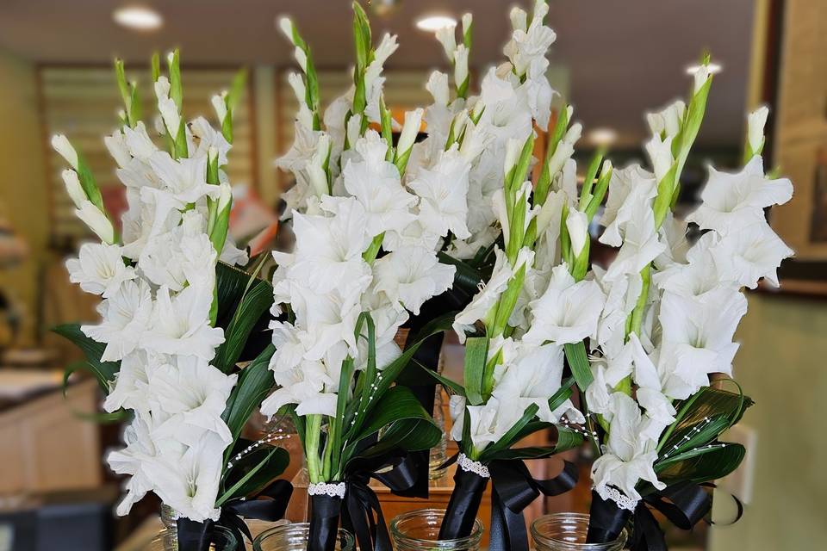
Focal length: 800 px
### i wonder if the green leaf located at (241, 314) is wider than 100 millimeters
No.

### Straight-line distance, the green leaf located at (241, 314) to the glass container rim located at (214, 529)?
Approximately 204 millimeters.

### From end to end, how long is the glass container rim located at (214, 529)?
Approximately 84 millimeters.

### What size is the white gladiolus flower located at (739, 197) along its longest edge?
Approximately 93 millimeters.

